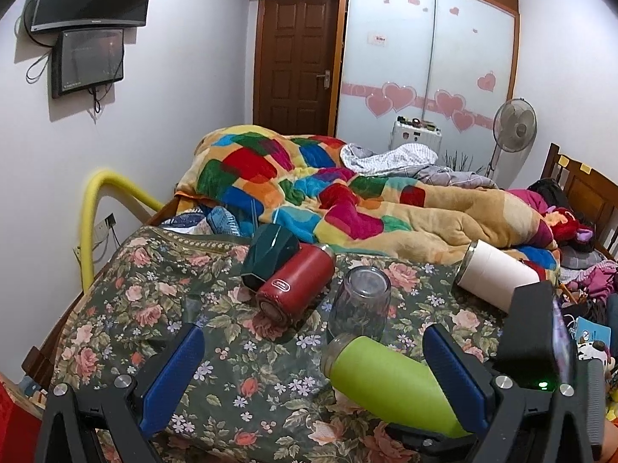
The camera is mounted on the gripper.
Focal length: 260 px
Which is at less depth: the colourful blanket seen at (295, 180) or the floral cloth?
=> The nearer to the camera, of the colourful blanket seen at (295, 180) and the floral cloth, is the floral cloth.
Report the depth value at the red flask.
=> Measured from the camera, the red flask is 12.1in away.
I'm curious how wide the red flask is.
=> A grasp on the red flask requires a jaw opening of about 2.3in.
